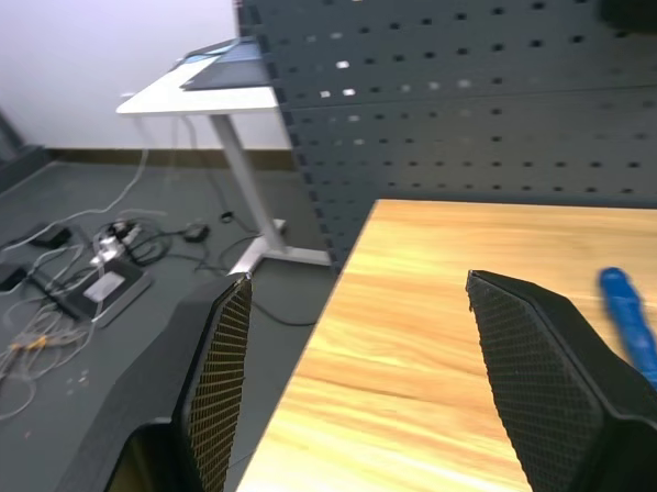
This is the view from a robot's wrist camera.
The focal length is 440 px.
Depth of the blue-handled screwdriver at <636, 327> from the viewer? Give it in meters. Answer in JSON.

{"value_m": 0.287}

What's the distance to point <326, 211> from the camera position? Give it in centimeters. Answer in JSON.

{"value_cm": 58.6}

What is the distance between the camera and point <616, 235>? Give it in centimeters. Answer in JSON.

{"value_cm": 36.4}

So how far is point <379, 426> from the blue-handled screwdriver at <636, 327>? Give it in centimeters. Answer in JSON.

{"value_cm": 18.5}

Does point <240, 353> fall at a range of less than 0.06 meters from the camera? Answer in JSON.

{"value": false}

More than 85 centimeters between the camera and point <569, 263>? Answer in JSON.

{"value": false}

